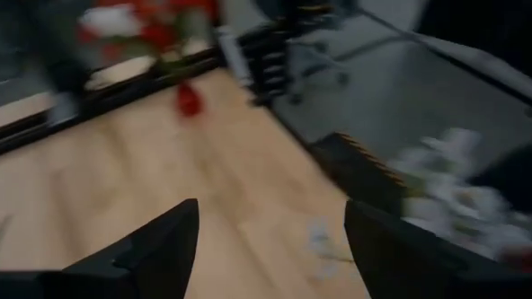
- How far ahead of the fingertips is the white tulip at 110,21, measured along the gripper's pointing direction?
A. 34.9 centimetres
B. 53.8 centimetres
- A
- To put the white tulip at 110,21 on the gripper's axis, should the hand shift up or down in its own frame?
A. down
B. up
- B
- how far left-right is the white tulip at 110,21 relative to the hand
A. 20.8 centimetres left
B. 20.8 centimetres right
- A
